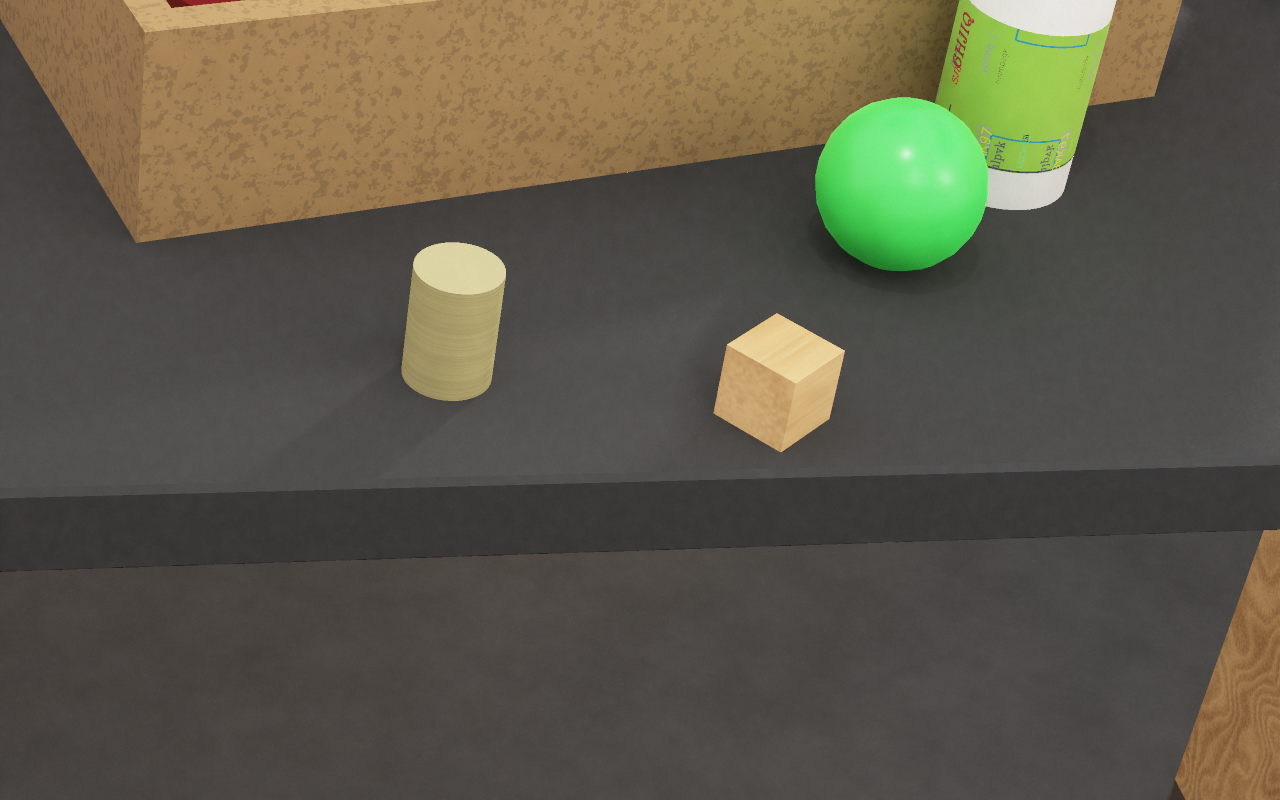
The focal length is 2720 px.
> How far is the cylinder seen at (453, 321) from me, looking through this camera? Roughly is fine.
0.79 m
> Which one is farther, camera-wise: the surface at (50, 19) or the surface at (804, 665)?
The surface at (804, 665)
> Taking the surface at (477, 88) as the reference, how far behind it is the surface at (876, 757) in depth? Roughly is fine.
0.95 m
> Which sits in front relative to the camera, the cube seen at (778, 382) or the surface at (1025, 184)?
The cube seen at (778, 382)
> Tell me how far into the scene the ball seen at (902, 184) sits, measured from the camera. Roughly is fine.
0.86 m
> Need depth of the surface at (426, 43) from the camera. Roughly is fine.
0.86 m
